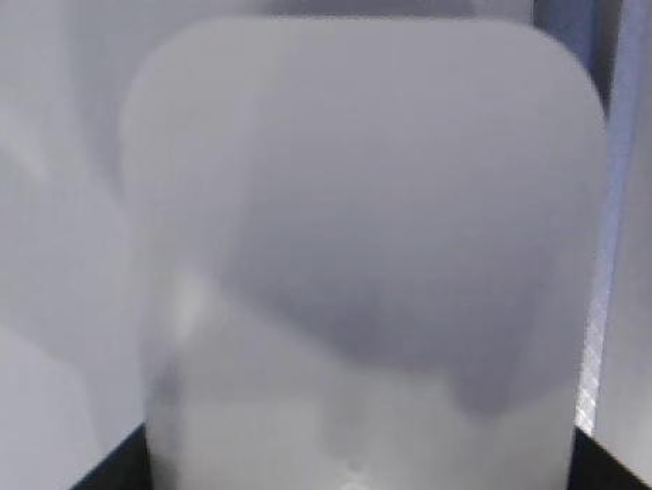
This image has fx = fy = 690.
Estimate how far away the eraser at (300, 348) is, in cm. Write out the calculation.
Actual size ~ 6.3 cm
Edges: (143, 348), (581, 348)
Size in pixels = 581 - 143 = 438 px
Depth = focal length * actual size / size in pixels = 690 * 6.3 / 438 = 9.9 cm
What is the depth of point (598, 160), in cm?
9.2
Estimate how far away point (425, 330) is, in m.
0.099
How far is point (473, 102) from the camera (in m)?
0.090
